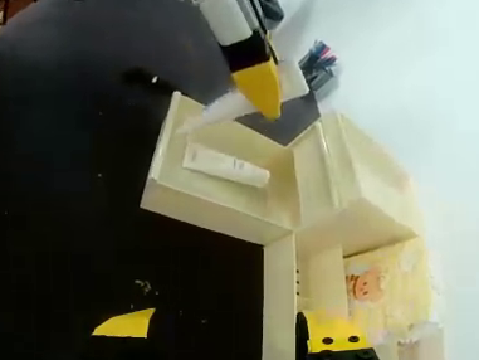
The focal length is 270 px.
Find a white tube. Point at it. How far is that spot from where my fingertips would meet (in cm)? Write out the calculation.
Where the fingertips would meet: at (254, 299), depth ≈ 12.8 cm
White tube: at (205, 160), depth ≈ 32.7 cm
Ahead = object depth − fingertip depth = 32.7 − 12.8 = 19.9 cm
Right of the fingertips ≈ -4.4 cm
Down from the fingertips ≈ -9.3 cm
Distance = √(ahead² + right² + down²) = √(19.9² + (-4.4)² + (-9.3)²) = 22.4 cm
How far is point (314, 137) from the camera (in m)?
0.319
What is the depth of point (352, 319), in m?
0.276
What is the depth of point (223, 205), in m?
0.253
